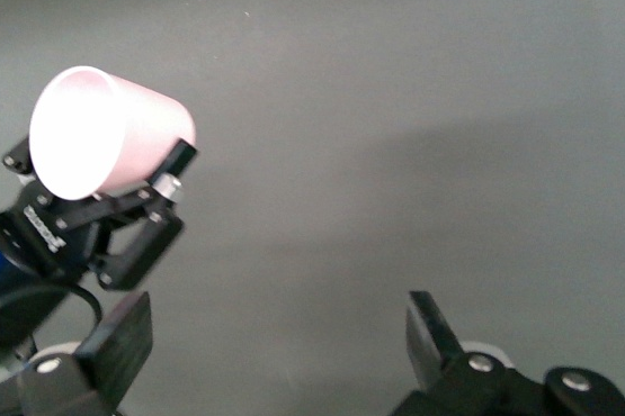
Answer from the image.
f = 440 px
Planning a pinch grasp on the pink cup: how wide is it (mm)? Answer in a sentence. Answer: The pink cup has a width of 88 millimeters.
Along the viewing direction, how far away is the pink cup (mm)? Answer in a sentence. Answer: The camera depth at the pink cup is 289 millimeters.
